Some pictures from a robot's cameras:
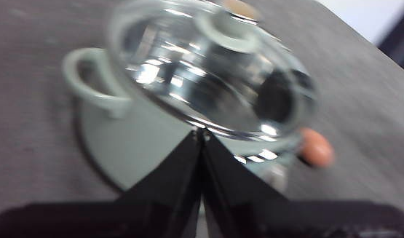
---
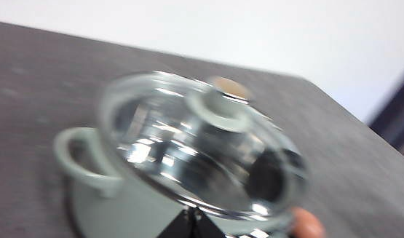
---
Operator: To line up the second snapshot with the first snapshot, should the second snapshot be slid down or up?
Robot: up
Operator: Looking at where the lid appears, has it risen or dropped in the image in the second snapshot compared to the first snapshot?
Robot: dropped
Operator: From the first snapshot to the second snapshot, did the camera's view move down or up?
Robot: up
